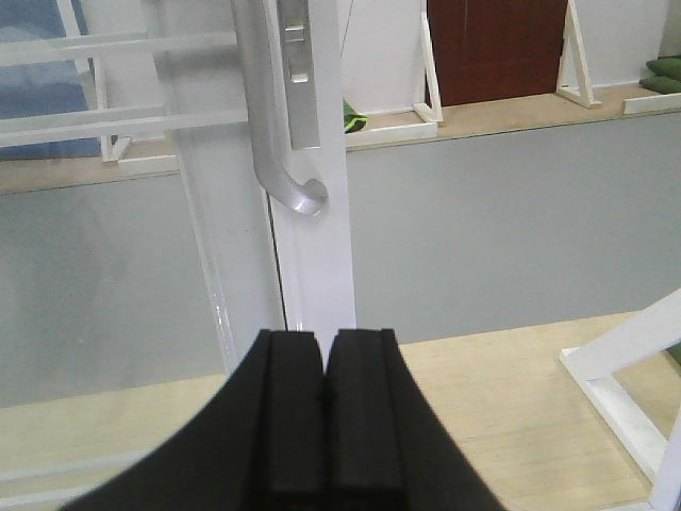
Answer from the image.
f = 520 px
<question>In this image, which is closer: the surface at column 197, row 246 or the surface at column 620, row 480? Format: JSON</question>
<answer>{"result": "surface at column 197, row 246"}</answer>
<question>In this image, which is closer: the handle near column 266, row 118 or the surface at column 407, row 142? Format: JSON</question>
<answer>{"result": "handle near column 266, row 118"}</answer>
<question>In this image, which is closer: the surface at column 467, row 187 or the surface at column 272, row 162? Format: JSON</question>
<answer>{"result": "surface at column 272, row 162"}</answer>
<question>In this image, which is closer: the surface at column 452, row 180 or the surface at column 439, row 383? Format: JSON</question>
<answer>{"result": "surface at column 439, row 383"}</answer>
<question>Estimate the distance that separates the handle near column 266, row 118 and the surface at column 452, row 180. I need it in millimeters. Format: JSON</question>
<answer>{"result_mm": 2035}</answer>
